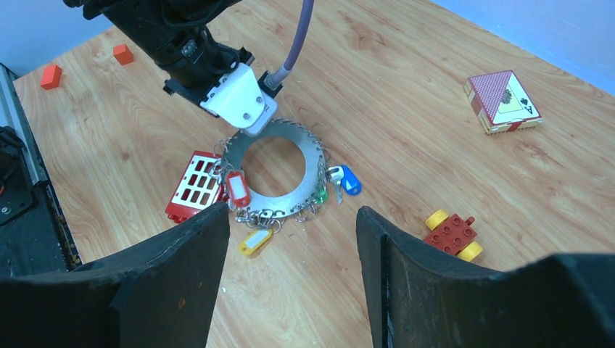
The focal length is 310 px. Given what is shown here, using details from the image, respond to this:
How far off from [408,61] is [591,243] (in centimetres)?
34.2

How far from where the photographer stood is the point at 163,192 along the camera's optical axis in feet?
1.476

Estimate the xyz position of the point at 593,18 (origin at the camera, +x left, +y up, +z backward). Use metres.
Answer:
(-0.376, 0.200, -0.402)

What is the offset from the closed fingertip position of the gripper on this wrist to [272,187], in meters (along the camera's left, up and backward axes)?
(0.038, -0.003, -0.281)

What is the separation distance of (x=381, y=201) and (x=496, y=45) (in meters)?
0.337

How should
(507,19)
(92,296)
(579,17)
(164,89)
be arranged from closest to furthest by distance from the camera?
1. (92,296)
2. (164,89)
3. (579,17)
4. (507,19)

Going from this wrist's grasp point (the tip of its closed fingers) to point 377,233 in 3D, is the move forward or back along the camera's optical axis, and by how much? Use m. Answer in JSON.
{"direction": "back", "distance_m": 0.047}

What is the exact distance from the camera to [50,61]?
2.062ft

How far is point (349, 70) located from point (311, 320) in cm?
37.8

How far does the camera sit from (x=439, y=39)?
20.43 inches

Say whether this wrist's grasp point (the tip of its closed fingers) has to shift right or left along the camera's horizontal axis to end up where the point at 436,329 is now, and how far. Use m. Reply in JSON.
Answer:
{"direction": "right", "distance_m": 0.032}

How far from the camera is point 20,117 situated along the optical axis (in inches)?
22.26

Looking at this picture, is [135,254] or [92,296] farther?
[135,254]

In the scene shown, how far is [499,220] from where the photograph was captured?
369mm

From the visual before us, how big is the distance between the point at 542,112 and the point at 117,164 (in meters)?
0.632

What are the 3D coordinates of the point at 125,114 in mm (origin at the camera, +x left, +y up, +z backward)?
(309, 99, -533)

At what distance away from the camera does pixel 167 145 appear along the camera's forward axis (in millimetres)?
490

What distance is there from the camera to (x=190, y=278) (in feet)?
0.322

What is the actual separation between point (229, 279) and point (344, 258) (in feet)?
0.465

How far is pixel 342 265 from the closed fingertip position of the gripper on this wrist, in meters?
0.244

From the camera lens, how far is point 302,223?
15.76 inches

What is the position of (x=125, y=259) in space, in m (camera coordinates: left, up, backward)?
(0.049, -0.024, -0.085)

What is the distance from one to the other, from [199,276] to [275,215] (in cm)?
28.4

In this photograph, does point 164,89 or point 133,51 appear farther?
point 133,51

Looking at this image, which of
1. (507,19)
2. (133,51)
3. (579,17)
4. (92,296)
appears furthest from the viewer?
(133,51)

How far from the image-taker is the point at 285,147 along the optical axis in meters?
0.458
